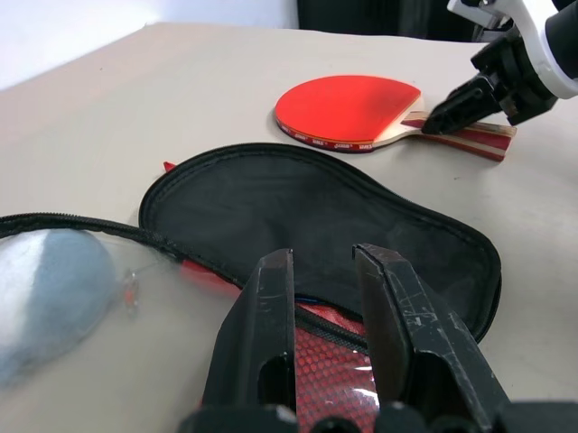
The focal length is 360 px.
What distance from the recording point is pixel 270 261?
88 millimetres

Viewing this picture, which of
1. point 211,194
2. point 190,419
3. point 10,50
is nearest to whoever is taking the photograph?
point 190,419

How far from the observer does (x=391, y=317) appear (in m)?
0.069

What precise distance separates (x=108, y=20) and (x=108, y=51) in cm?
11.6

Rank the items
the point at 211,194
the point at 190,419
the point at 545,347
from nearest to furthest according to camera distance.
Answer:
the point at 190,419 → the point at 545,347 → the point at 211,194

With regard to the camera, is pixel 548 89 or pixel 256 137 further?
pixel 256 137

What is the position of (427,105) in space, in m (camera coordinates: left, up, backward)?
(-0.160, 0.131, -0.410)

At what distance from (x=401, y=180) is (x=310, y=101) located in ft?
0.545

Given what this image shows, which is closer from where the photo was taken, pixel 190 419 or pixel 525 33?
pixel 190 419

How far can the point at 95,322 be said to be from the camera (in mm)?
217

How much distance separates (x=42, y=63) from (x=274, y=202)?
59.5 centimetres

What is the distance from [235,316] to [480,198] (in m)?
0.269

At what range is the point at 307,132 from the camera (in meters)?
0.364

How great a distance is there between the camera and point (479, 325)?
0.193 m

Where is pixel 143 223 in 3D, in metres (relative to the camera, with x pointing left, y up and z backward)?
(0.112, -0.004, -0.271)

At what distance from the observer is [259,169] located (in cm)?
32.0

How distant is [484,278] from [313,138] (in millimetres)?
206

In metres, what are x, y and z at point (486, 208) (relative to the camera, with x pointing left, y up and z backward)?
(-0.153, 0.007, -0.275)

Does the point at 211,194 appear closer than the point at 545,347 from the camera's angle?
No

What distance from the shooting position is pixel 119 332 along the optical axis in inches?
8.39

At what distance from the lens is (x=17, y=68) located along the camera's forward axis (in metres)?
0.586

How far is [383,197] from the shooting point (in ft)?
0.923

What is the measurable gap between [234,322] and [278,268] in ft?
0.060
